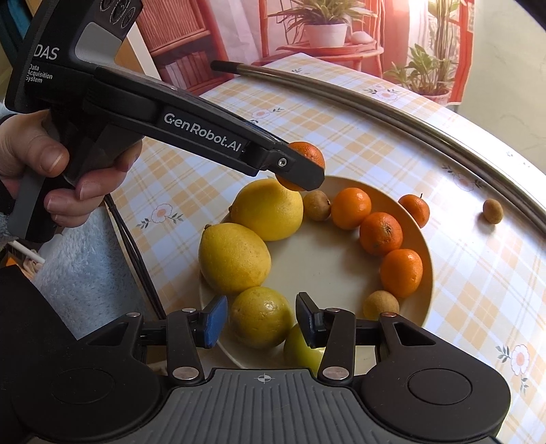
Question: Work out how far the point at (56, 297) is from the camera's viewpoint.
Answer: 25.0 centimeters.

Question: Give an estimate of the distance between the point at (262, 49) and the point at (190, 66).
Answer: 22.2 centimeters.

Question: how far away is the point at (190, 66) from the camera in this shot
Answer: 60.7 centimeters.

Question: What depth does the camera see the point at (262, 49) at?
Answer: 61.8 centimeters.

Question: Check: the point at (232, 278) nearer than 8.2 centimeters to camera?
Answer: No.

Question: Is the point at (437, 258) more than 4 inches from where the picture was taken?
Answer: Yes.

